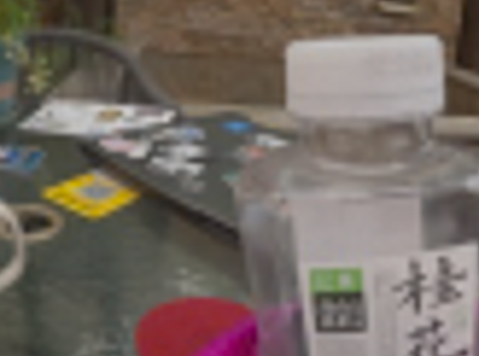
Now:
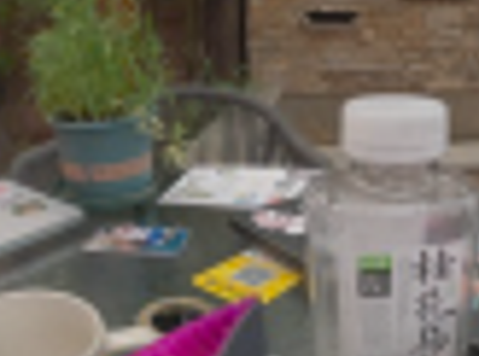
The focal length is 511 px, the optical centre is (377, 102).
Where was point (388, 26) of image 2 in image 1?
out of view
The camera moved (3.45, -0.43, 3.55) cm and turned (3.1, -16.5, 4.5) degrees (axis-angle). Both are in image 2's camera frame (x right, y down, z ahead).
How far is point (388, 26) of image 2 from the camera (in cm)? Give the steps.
Same point in image 1: out of view, so can't triangulate
Depth by eye: about 329.0 cm
